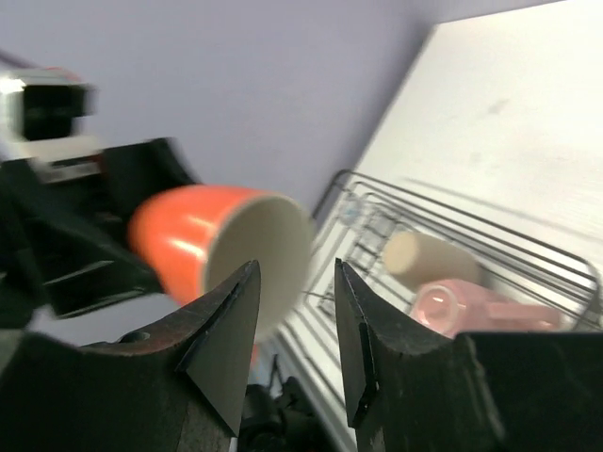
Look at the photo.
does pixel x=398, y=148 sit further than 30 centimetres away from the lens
Yes

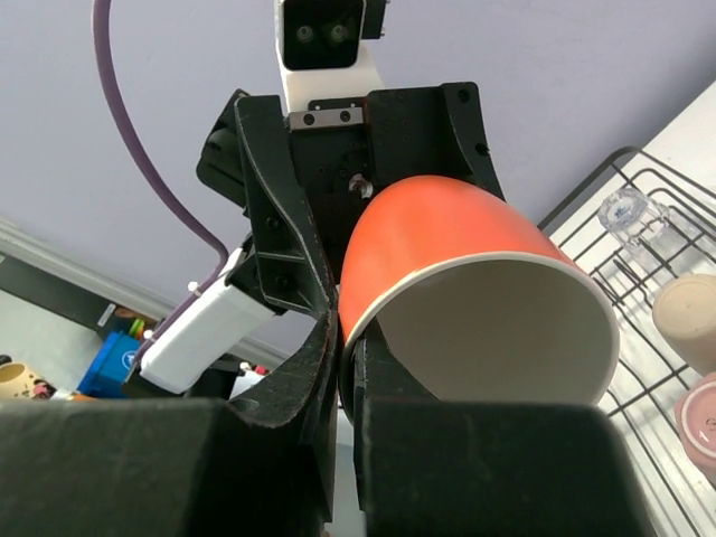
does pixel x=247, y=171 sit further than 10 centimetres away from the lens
Yes

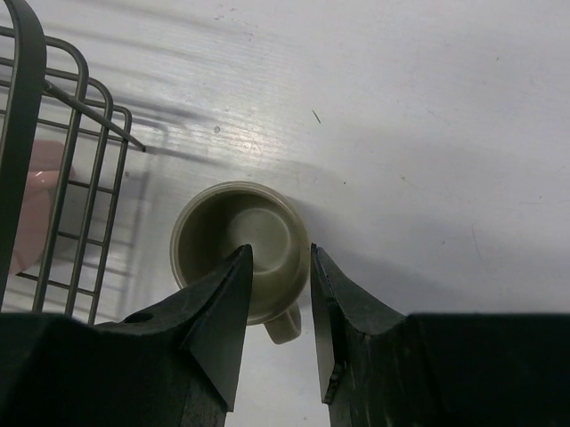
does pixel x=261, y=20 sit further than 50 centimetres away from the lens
No

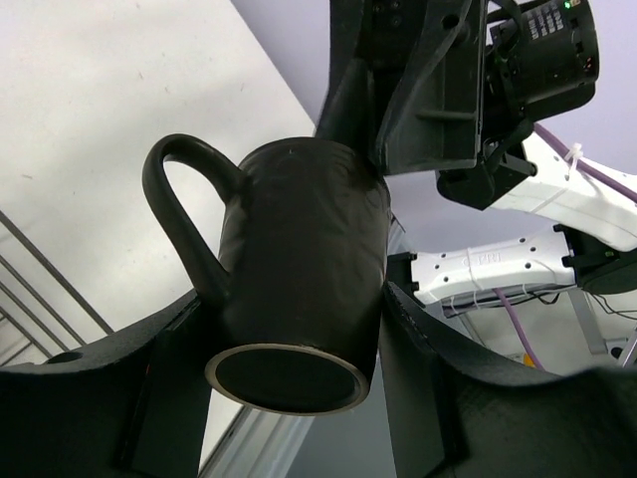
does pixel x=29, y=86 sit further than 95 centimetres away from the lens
No

